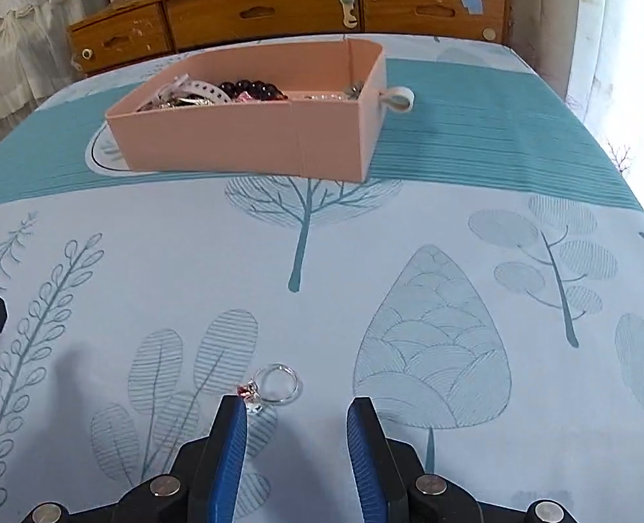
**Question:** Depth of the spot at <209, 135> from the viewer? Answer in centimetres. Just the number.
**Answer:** 22.1

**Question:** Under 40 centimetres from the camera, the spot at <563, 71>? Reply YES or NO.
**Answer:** NO

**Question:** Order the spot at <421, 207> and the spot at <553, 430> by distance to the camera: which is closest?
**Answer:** spot at <553, 430>

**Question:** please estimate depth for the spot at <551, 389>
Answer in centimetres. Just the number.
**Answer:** 12.6

